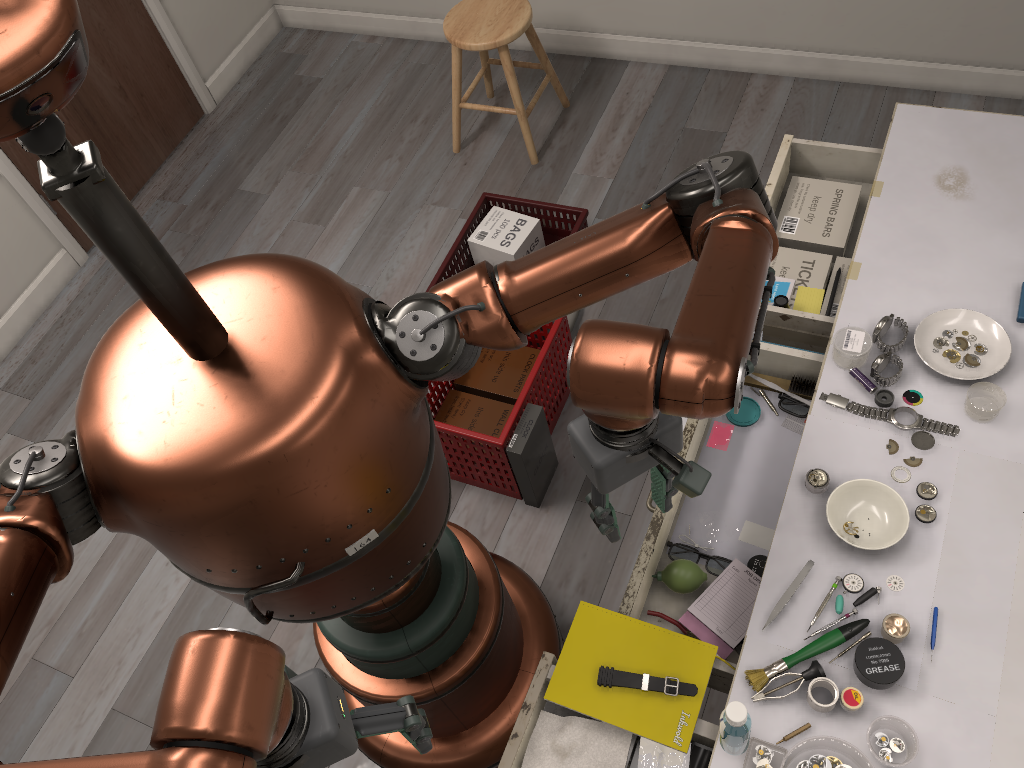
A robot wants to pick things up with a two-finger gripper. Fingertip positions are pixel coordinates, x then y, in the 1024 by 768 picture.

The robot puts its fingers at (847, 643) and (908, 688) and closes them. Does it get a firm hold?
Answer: Yes

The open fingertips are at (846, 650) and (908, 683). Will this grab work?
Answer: Yes

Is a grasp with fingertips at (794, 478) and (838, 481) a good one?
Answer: Yes

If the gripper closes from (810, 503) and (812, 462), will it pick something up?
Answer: Yes

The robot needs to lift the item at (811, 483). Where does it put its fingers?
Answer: [[794, 486], [838, 481]]

